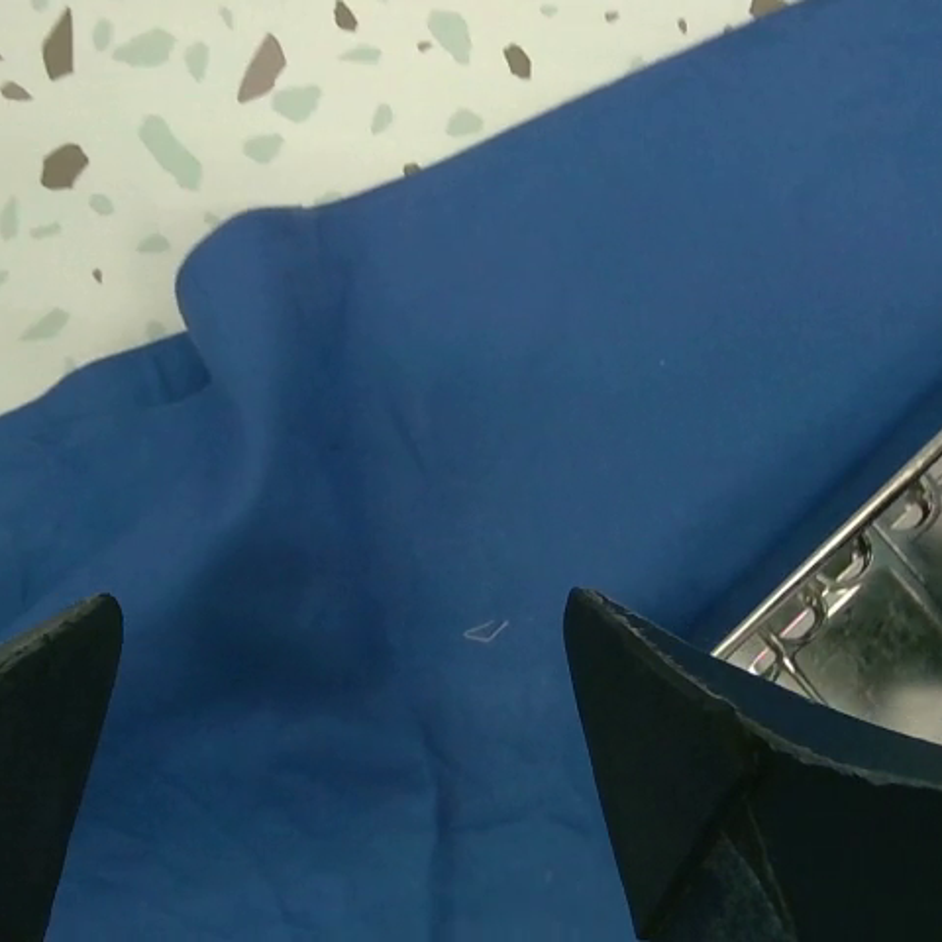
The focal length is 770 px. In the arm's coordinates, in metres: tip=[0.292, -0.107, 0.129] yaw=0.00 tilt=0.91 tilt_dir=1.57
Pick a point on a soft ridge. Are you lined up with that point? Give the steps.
Soft ridge: at (258, 295)
Spot straight below the gripper: (358, 573)
Error right in the image: about -0.024 m
Error up in the image: about 0.073 m
Image right, in the arm's axes = (cos(yaw), sin(yaw)) = (cos(0.00), sin(0.00)) = (1.000, 0.000)
Image up, in the arm's axes = (-sin(yaw), cos(yaw)) = (0.000, 1.000)
Move = error right * image right + error up * image up = -0.024 * (1.000, 0.000) + 0.073 * (0.000, 1.000) = (-0.024, 0.073) m
New position = tip + move = (0.292, -0.107) + (-0.024, 0.073) = (0.268, -0.034) m
Distance to move = sqrt((-0.024)^2 + 0.073^2) = 0.077 m
Lined up (within 0.02 m)? 0.077 >= 0.02, so no
